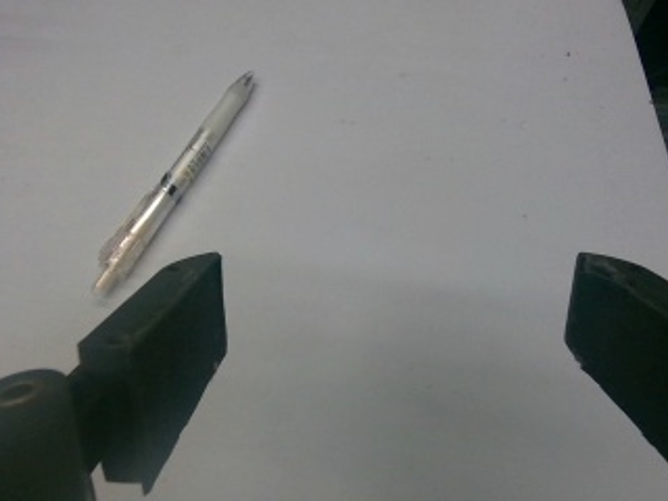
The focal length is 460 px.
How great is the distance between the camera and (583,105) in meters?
0.241

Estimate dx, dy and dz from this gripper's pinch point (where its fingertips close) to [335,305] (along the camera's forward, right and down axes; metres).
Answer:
(0.075, -0.013, 0.016)

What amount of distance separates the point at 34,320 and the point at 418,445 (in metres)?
0.162

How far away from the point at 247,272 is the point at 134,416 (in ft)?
0.435

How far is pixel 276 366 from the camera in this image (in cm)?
17.5

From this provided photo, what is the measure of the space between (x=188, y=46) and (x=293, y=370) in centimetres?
22.5

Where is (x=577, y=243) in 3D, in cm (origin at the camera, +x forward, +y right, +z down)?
(19.5, 10.8, -0.3)

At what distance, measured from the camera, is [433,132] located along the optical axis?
0.236 meters

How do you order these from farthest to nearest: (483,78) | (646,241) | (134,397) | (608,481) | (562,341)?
1. (483,78)
2. (646,241)
3. (562,341)
4. (608,481)
5. (134,397)

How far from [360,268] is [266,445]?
0.258ft

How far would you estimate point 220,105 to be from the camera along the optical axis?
244 millimetres

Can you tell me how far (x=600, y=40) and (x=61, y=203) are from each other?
0.319m

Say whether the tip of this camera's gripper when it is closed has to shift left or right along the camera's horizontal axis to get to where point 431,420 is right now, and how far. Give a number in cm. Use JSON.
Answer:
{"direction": "right", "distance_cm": 2.1}

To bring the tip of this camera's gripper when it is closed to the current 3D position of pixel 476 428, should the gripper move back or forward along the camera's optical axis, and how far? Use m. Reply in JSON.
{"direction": "forward", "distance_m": 0.045}

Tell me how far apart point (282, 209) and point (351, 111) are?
7.3 centimetres

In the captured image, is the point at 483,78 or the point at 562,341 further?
the point at 483,78

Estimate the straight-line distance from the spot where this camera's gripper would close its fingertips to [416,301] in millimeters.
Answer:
78

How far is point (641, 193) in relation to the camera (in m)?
0.208

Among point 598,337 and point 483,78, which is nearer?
point 598,337

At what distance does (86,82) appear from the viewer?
10.99 inches

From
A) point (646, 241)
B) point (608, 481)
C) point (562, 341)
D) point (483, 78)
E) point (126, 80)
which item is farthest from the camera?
point (126, 80)

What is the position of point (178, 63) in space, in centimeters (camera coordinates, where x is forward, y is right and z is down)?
(28.2, -9.5, -11.5)

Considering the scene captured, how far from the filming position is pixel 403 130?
238mm

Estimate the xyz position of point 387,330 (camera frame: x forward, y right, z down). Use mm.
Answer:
(180, 21, 32)

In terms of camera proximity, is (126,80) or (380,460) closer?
(380,460)

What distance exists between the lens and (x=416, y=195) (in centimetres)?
21.5

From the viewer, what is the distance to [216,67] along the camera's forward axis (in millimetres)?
278
